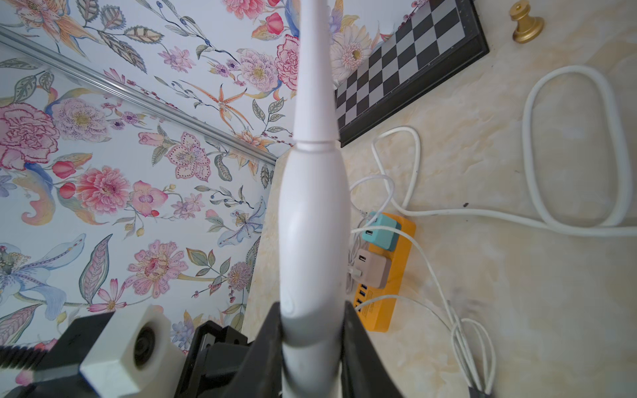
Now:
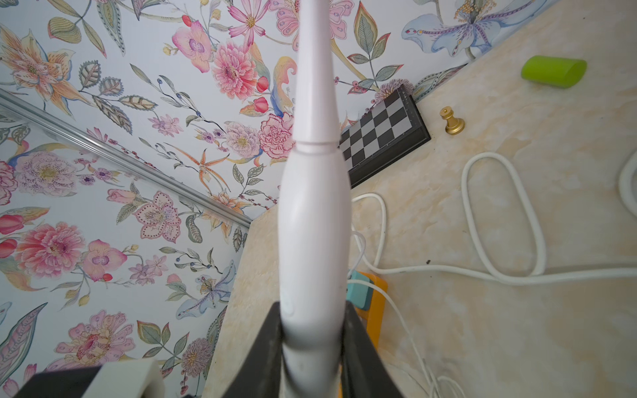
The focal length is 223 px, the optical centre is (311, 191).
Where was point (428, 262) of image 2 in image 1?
[466, 205]
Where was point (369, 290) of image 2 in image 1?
[395, 235]
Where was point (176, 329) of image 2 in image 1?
[220, 255]
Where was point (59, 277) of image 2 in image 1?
[116, 213]
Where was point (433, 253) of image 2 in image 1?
[473, 196]
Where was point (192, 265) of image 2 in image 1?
[226, 201]
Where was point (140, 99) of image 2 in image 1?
[145, 29]
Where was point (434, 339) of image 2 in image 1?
[462, 282]
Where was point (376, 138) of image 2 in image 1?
[415, 56]
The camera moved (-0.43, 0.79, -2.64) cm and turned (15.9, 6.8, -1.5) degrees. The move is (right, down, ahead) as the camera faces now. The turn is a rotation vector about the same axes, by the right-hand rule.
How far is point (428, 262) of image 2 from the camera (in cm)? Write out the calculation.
Match in image 1: (466, 205)
Lens distortion: small
Without the rotation = (466, 205) rotated by (-15.9, -6.8, 1.5) degrees = (436, 270)
Disparity in x = 436 − 428 = 8 px, too small to triangulate
Depth by eye ≈ 31.8 cm
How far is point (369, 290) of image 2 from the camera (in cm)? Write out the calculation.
Match in image 1: (395, 235)
Lens distortion: small, but non-square pixels can throw off triangulation
Depth by eye ≈ 31.3 cm
